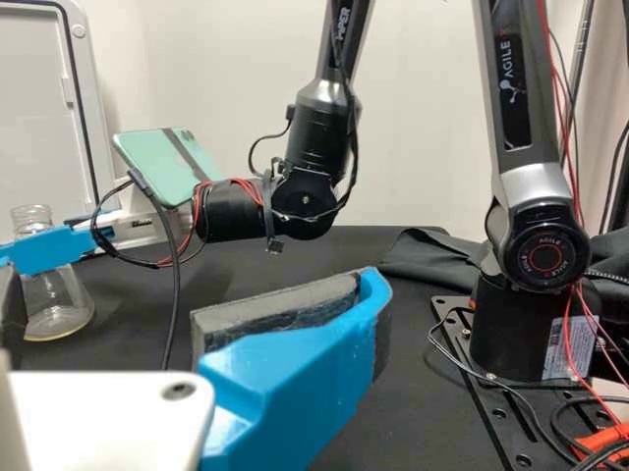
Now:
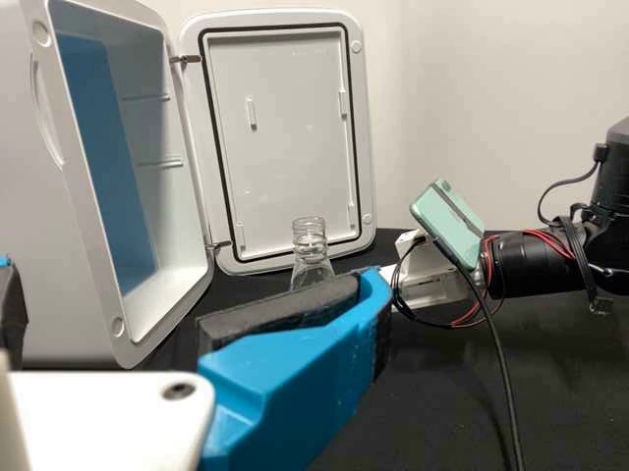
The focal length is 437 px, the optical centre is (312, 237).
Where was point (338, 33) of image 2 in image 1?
[54, 14]
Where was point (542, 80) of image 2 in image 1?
[276, 89]
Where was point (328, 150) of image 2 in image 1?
[53, 141]
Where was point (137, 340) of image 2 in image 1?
out of view
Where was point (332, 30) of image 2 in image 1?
[45, 10]
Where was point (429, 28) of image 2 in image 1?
[170, 24]
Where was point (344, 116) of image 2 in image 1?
[70, 104]
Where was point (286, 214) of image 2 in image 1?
[0, 212]
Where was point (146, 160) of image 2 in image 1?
out of view
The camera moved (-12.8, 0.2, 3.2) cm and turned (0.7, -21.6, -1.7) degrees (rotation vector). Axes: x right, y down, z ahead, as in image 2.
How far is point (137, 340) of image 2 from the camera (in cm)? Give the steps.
Match in image 1: out of view, so can't triangulate
Depth by eye ≈ 46.0 cm
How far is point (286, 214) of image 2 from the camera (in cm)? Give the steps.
Match in image 1: (0, 212)
Lens distortion: too large to triangulate
Depth by eye ≈ 68.7 cm
